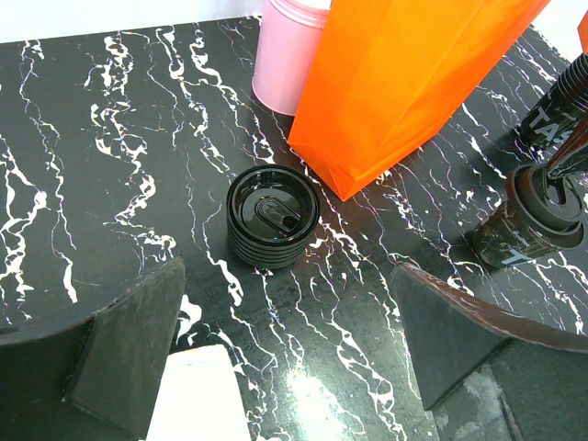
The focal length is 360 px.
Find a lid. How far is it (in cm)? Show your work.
Position in the image: (272, 201)
Opposite edges: (227, 206), (319, 206)
Size in the image = 319 - 227 = 92 px
Actual size ≈ 8.7 cm
Distance = focal length * actual size / size in the image = 360 * 8.7 / 92 = 34.0 cm
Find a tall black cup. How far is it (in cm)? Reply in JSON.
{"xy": [548, 124], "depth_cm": 53.7}
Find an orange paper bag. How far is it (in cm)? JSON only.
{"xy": [399, 63], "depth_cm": 28.7}
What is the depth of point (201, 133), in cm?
45.2
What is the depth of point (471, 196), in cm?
50.3
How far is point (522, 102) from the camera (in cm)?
63.2
